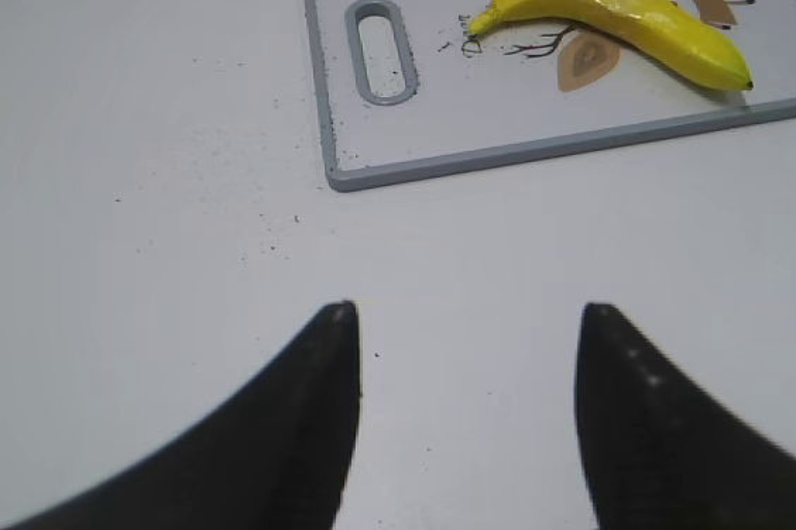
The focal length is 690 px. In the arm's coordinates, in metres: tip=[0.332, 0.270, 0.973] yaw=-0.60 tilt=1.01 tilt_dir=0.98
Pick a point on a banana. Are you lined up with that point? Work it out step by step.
Banana: at (603, 0)
Where the gripper would land if lowered straight down: below the picture
Gap right in the picture ≈ 0.090 m
Gap up in the picture ≈ 0.326 m
Picture right, in the arm's axes = (cos(yaw), sin(yaw)) = (cos(-0.60), sin(-0.60)) = (0.825, -0.565)
Picture up, in the arm's axes = (-sin(yaw), cos(yaw)) = (0.565, 0.825)
Move = gap right * picture right + gap up * picture up = 0.090 * (0.825, -0.565) + 0.326 * (0.565, 0.825) = (0.258, 0.218) m
Goal = tip + move = (0.332, 0.270) + (0.258, 0.218) = (0.590, 0.488) m
Distance to move = sqrt(0.258^2 + 0.218^2) = 0.338 m
Lined up (within 0.02 m)? 0.338 >= 0.02, so no
